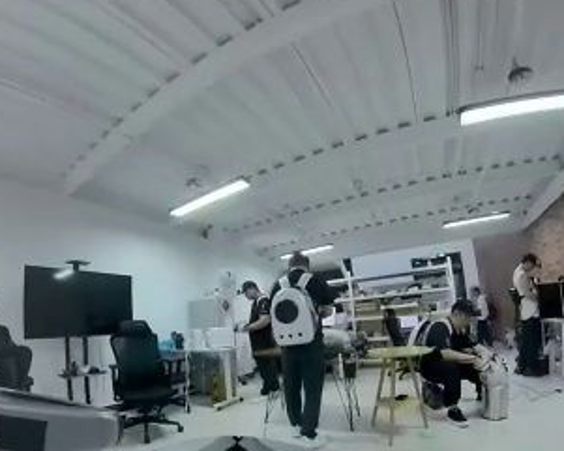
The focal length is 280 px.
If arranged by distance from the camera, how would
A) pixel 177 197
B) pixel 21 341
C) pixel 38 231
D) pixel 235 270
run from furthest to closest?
pixel 235 270
pixel 177 197
pixel 38 231
pixel 21 341

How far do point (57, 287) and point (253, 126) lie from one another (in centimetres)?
249.9

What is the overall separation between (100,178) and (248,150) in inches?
71.48

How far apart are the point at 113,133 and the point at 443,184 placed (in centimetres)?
426.3

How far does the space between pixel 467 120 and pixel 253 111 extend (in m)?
1.822

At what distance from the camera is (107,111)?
223.2cm

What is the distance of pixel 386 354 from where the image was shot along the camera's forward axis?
1.918 metres

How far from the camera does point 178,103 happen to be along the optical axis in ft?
6.991

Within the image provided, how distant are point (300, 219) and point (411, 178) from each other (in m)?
1.887

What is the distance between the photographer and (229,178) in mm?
3723

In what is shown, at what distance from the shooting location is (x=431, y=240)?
5.253m

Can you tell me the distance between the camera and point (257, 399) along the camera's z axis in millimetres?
3221

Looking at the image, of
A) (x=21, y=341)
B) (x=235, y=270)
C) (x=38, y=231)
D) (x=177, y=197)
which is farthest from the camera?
(x=235, y=270)

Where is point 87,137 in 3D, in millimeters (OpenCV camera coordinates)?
(-1838, -961, 2439)

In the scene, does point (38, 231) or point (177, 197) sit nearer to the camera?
point (38, 231)

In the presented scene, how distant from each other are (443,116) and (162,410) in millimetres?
4558

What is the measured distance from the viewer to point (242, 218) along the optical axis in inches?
197.27

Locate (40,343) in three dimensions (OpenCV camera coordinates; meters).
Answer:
(-2.489, 1.078, 2.102)

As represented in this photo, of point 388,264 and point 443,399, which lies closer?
point 443,399

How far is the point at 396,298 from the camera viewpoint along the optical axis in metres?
5.261

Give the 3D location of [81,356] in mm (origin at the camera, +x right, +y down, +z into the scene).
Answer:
(-2132, 1294, 2314)

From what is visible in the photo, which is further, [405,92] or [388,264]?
[388,264]

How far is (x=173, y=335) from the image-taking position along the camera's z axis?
3427 millimetres
